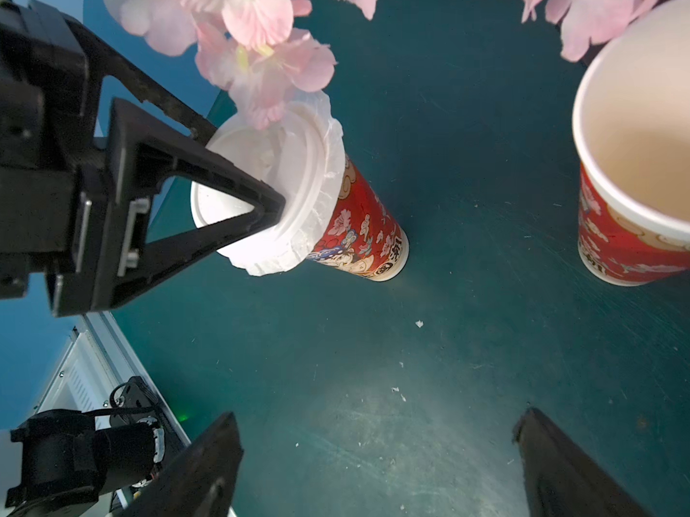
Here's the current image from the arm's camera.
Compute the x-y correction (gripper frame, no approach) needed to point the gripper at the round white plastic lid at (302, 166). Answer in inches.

Go 1.4 inches left and 2.0 inches up.

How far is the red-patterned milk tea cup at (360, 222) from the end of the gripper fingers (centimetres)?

15.2 centimetres.

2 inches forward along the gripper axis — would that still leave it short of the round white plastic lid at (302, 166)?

yep

